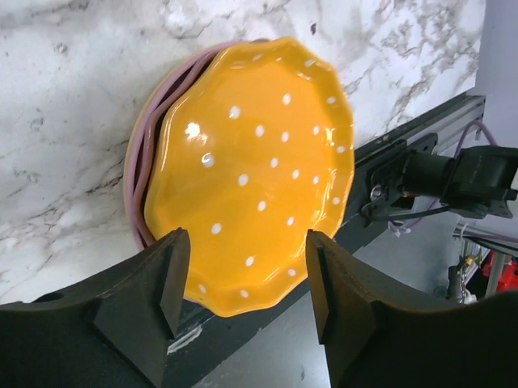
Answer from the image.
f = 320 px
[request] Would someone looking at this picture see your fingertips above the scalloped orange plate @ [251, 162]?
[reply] No.
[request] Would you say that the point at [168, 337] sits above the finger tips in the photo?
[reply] No.
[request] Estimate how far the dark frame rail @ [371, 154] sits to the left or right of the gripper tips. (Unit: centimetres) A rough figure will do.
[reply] Estimate: 15 cm to the right.
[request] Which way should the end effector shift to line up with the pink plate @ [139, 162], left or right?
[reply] Looks like left.
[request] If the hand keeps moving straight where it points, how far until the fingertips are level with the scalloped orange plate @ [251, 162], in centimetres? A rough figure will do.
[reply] 8 cm.
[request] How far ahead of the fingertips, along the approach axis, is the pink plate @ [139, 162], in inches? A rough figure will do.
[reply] About 2 in along the axis.
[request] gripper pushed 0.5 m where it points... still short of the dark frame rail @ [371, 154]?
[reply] No
